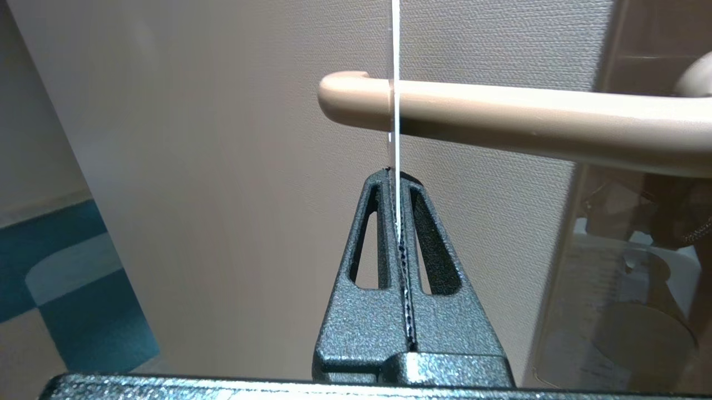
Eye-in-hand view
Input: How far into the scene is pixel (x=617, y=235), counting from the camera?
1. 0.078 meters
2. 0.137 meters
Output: 2.
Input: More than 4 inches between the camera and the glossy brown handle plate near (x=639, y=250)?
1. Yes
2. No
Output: 1.
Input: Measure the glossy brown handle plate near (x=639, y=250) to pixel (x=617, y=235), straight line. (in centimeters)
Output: 0.9 centimeters.
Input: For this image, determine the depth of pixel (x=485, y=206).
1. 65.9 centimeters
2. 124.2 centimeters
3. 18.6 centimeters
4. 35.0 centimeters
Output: 3.
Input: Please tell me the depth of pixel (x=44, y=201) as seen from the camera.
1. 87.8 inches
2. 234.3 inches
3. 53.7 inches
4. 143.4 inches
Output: 1.
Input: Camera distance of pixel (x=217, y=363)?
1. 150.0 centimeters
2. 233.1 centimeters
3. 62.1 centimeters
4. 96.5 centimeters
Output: 3.
